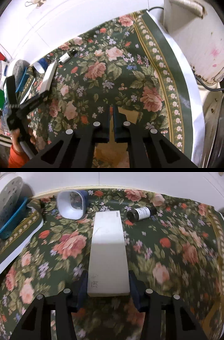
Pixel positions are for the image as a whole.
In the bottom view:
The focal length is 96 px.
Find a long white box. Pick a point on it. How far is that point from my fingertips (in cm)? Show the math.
Where the fingertips would meet: at (108, 273), depth ≈ 13.1 cm
Long white box: at (108, 254), depth ≈ 11.8 cm
Ahead = object depth − fingertip depth = 11.8 − 13.1 = -1.3 cm
Right of the fingertips ≈ 0.1 cm
Down from the fingertips ≈ -2.8 cm
Total distance = √(ahead² + right² + down²) = √((-1.3)² + 0.1² + (-2.8)²) = 3.1 cm
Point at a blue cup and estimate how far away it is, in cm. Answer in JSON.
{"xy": [72, 205], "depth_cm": 19.1}
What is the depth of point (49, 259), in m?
0.14
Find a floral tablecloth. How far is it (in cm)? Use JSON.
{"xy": [178, 249], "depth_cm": 15.6}
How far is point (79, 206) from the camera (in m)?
0.19
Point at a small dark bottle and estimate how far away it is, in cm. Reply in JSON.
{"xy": [141, 213], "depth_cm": 17.3}
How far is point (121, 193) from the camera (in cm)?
20.1
